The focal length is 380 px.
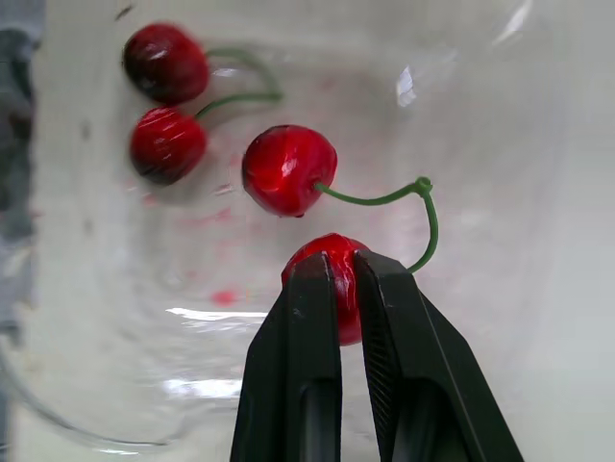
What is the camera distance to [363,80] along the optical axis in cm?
17.3

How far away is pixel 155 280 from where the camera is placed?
0.18 m

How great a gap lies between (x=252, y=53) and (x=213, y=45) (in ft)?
0.06

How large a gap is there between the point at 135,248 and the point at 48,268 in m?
0.04

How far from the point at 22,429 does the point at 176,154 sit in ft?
0.49

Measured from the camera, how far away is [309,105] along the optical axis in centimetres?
17.3

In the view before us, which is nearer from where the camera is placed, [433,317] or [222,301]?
[433,317]

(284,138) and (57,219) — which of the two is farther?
(57,219)

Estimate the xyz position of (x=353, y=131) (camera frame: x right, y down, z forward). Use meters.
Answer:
(0.021, -0.047, 0.176)

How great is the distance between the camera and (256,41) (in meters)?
0.17

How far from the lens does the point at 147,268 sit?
17.5 cm

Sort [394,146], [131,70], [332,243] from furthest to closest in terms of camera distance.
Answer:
[394,146] → [131,70] → [332,243]

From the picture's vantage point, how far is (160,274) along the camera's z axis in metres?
0.18

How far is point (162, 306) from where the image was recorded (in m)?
0.18

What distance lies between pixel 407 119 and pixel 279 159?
88mm

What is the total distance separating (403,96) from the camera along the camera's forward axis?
0.574ft

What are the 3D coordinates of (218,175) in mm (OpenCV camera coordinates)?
(-41, -25, 172)

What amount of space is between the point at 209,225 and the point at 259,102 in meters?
0.06

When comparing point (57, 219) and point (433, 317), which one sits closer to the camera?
point (433, 317)

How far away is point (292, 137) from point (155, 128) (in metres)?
0.06

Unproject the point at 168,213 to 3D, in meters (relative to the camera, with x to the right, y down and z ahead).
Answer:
(-0.064, -0.008, 0.173)

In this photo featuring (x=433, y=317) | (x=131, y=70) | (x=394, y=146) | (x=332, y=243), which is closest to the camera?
(x=433, y=317)

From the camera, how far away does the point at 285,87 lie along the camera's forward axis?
17.0 centimetres
